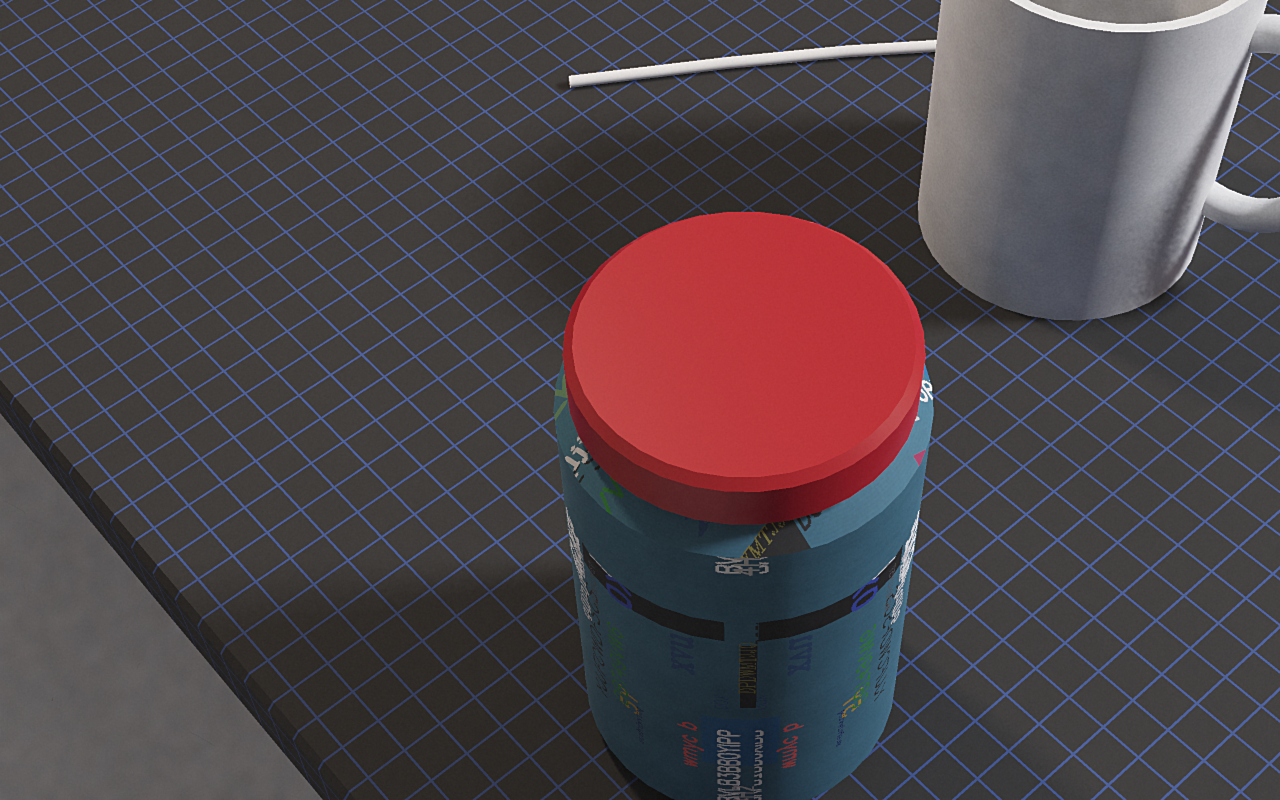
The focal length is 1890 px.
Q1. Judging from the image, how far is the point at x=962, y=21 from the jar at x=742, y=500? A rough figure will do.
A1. approx. 0.20 meters

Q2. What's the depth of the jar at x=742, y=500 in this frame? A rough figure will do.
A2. approx. 0.36 meters

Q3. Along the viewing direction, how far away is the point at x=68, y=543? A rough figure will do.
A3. approx. 1.53 meters

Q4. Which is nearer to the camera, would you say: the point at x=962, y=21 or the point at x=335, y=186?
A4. the point at x=962, y=21

